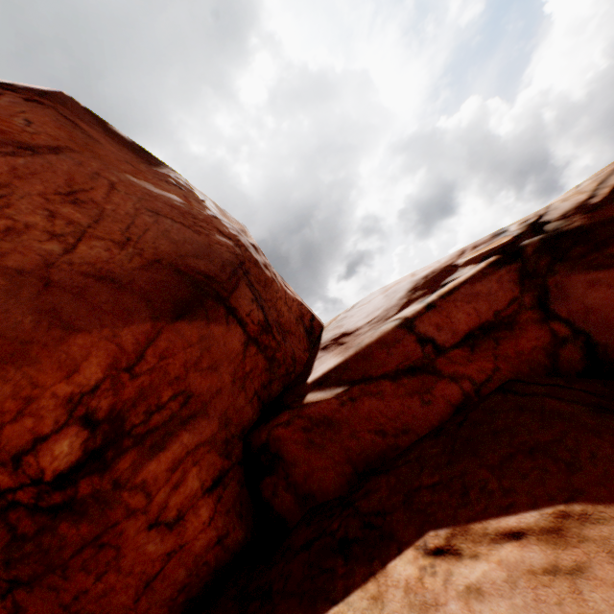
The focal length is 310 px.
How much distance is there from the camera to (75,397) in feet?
13.6

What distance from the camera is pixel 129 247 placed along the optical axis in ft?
18.5

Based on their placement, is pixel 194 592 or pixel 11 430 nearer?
pixel 11 430

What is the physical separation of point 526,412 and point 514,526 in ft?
6.26

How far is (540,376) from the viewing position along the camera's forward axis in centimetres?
552

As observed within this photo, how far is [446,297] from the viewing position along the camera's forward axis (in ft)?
22.9

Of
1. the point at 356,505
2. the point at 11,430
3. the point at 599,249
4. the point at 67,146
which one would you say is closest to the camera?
the point at 11,430

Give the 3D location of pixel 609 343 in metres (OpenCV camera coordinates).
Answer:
(5.39, 0.66, 5.47)

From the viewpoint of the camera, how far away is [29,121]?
6605mm

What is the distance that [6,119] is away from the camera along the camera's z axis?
6148 mm

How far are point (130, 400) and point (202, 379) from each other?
4.04 ft

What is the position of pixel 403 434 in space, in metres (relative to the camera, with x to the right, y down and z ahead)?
(1.75, 2.31, 5.58)

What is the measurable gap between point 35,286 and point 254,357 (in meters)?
3.95

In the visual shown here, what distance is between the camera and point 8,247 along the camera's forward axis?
181 inches

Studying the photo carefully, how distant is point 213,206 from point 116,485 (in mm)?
7329

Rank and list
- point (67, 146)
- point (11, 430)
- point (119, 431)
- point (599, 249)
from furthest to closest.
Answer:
point (67, 146)
point (599, 249)
point (119, 431)
point (11, 430)

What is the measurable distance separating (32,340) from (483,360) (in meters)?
7.36

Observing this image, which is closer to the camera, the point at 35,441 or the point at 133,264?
the point at 35,441

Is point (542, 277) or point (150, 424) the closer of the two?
point (150, 424)

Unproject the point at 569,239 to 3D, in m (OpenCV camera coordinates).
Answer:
(5.44, -1.40, 6.37)

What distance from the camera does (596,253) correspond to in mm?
6020

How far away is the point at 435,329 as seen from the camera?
6652mm

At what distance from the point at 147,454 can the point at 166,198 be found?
557cm
